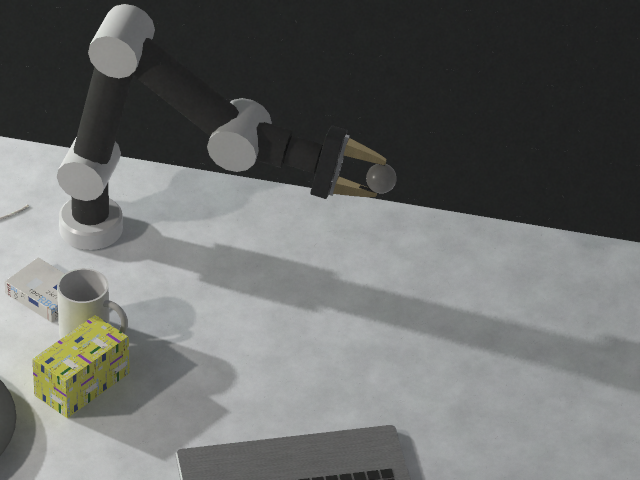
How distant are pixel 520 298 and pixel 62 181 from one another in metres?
0.692

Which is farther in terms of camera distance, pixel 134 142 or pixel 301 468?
pixel 134 142

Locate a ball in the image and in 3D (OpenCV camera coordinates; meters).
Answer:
[381, 178], at (0.086, -0.086, 3.777)

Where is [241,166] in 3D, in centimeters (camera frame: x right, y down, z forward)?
(-11.1, -10.4, 379.8)

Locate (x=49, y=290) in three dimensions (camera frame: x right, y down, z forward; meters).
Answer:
(-0.391, 0.073, 3.885)

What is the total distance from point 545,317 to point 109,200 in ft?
2.216

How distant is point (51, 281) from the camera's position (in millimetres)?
3899

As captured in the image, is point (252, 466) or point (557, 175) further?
point (557, 175)

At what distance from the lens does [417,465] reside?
3683 millimetres

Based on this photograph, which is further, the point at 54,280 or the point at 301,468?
the point at 54,280

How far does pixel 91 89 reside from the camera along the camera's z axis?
12.524 ft

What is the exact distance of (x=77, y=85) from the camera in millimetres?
5524

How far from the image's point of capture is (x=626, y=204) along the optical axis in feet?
17.382

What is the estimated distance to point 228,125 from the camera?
377.3cm

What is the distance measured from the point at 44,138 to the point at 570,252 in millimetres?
1672

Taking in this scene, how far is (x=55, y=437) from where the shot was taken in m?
3.701

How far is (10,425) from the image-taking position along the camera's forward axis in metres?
3.684

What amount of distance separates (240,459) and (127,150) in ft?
5.893
